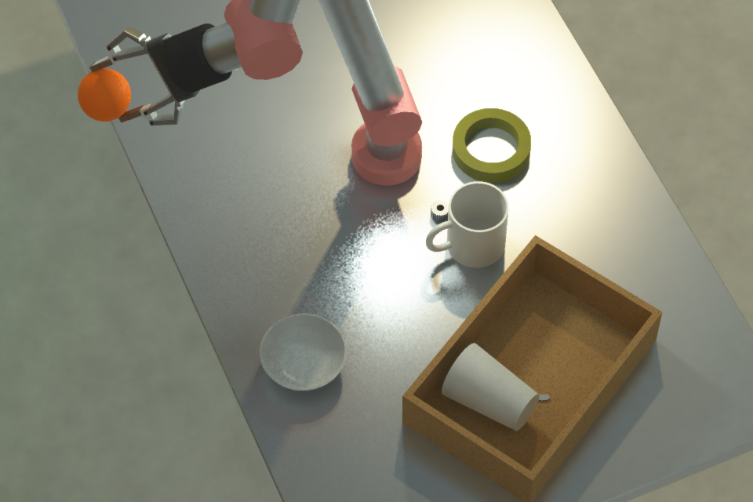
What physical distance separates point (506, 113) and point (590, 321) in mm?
342

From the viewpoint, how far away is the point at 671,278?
9.501 ft

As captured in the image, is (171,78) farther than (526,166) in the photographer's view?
No

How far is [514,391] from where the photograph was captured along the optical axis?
2.723 metres

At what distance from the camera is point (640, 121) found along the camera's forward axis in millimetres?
3864

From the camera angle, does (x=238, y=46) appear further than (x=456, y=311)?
No

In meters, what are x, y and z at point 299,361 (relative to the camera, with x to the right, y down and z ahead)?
(-0.102, 0.147, 2.825)

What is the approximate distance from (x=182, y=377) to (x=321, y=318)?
0.814 m

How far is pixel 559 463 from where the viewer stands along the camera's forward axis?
274.0 centimetres

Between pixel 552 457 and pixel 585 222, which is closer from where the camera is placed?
pixel 552 457

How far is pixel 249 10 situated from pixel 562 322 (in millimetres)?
638

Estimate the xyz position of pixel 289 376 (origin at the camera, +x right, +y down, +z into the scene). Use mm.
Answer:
(-114, 165, 2813)

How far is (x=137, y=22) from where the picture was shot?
10.260 feet

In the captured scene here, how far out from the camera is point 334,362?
281.5 centimetres

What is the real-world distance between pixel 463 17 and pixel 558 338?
553 mm

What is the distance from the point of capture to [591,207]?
295.6cm

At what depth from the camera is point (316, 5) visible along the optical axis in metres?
3.142
